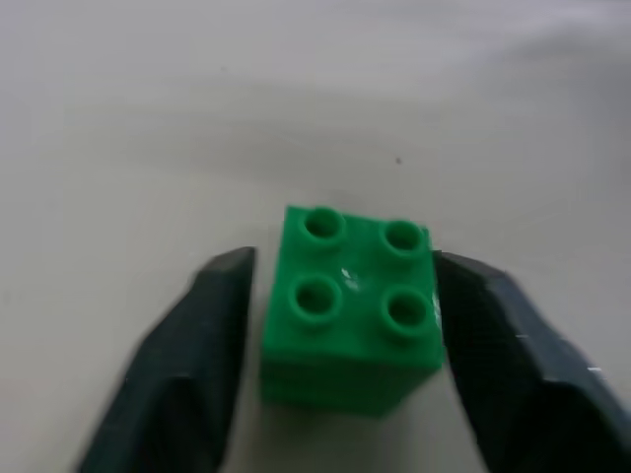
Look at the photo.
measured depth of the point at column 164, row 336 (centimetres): 7
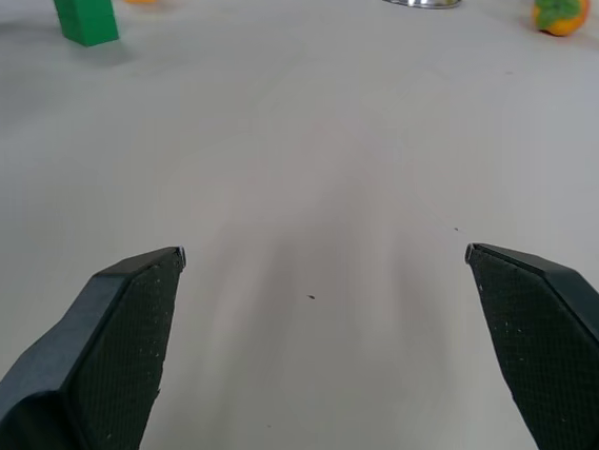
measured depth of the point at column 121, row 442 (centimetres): 7
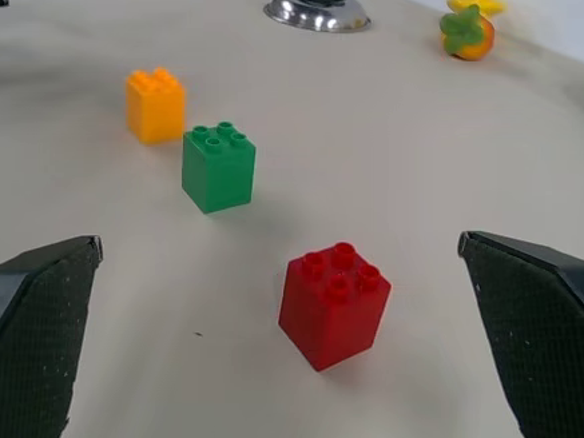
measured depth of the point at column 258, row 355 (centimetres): 23
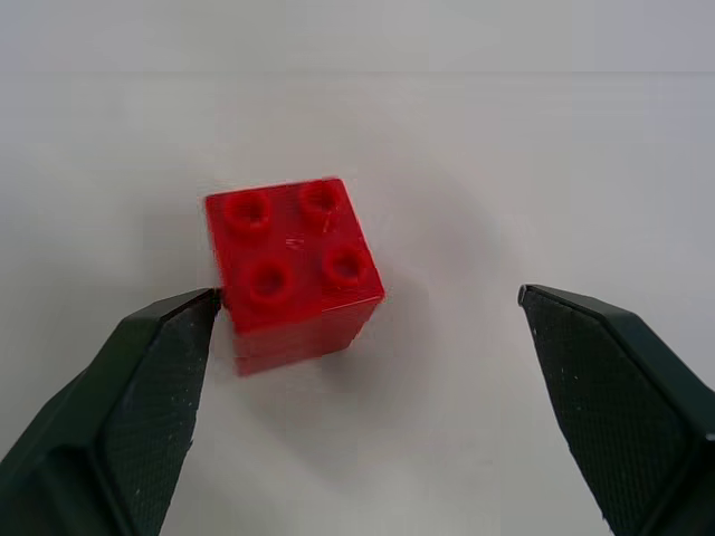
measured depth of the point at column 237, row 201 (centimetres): 10
